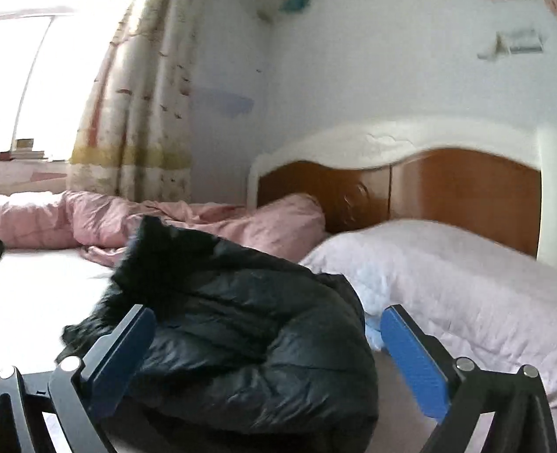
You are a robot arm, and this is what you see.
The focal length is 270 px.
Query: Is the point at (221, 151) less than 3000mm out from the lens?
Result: yes
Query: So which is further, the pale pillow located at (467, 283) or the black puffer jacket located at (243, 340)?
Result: pale pillow
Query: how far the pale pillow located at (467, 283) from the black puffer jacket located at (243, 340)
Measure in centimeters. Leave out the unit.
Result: 29.5
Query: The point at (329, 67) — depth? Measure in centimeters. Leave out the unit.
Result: 109.7
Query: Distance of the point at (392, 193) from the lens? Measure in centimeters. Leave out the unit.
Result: 81.1
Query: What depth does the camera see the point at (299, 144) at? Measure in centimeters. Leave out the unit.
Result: 121.6
